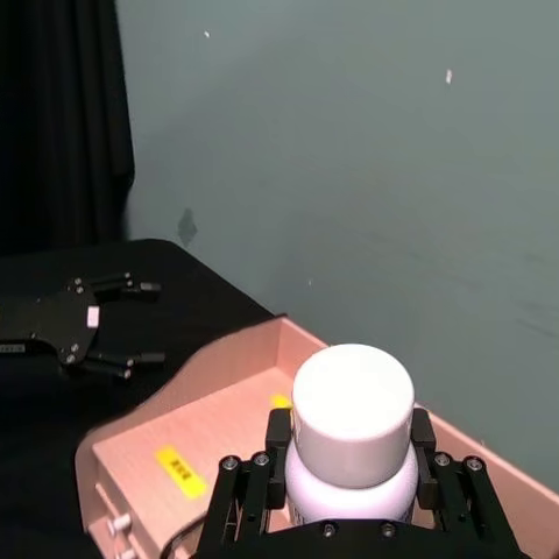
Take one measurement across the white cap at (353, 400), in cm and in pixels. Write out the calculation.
Real size ≈ 3.9 cm
Edges: (353, 345), (353, 487)
Size in pixels = 487 - 345 = 142 px
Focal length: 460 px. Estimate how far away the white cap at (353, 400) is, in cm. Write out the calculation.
Distance = focal length · real size / size in pixels = 460 · 3.9 / 142 = 12.6 cm
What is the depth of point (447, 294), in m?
0.49
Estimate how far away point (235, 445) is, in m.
0.34
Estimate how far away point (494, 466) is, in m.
0.29
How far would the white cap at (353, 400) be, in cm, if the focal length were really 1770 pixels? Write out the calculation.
Distance = focal length · real size / size in pixels = 1770 · 3.9 / 142 = 48.6 cm
